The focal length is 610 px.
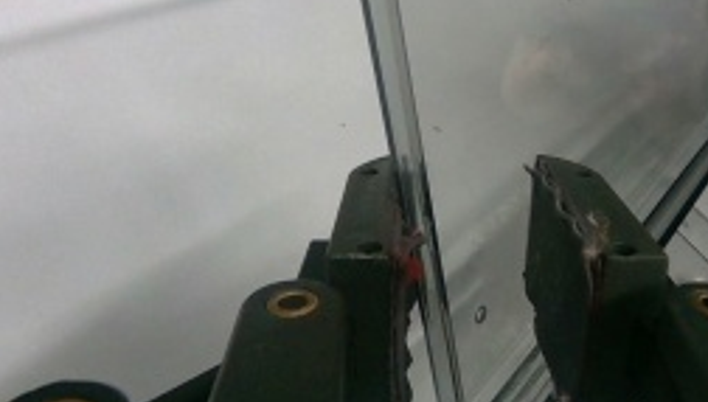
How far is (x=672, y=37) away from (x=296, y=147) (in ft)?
0.380

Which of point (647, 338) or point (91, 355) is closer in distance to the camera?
point (647, 338)

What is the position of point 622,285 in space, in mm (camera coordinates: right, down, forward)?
(32, 10, 70)

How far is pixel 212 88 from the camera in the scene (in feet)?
0.609

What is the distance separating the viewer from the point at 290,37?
21.0 centimetres

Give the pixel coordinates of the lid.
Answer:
(414, 175)

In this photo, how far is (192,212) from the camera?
160 mm

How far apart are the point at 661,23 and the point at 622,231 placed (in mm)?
121

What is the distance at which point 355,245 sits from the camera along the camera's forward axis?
0.254 feet

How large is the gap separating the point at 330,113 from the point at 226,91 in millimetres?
32

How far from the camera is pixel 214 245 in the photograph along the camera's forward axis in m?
0.157

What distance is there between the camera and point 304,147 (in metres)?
0.185

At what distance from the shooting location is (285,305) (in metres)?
0.072

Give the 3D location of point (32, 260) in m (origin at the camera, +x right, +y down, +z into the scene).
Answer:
(-0.070, 0.013, 0.141)

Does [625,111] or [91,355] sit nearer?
[91,355]

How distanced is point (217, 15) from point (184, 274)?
0.312 ft

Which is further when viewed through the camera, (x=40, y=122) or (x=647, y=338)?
(x=40, y=122)

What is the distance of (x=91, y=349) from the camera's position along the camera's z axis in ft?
0.441
